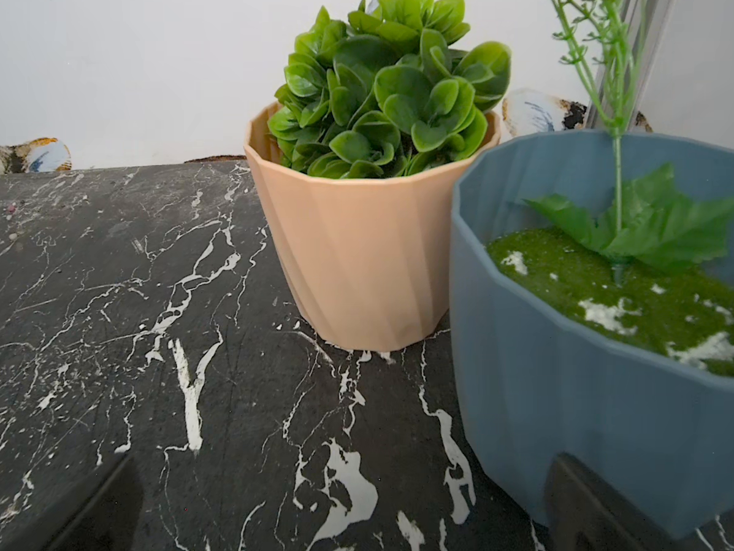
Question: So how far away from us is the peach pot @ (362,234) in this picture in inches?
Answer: Around 7.4 in.

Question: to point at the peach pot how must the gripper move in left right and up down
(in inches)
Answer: Right: 0.3 in, up: 0.2 in.

